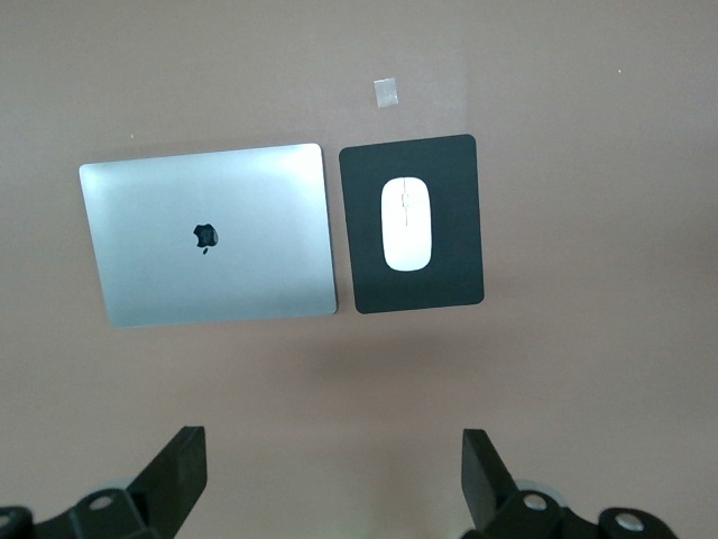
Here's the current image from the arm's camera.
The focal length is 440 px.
| distance from camera to the spot at <591, 432> (centimeters) | 58.5 |
| mouse pixel | <406, 225> |
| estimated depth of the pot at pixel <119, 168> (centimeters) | not in frame |
| laptop (x, y) | <208, 236> |
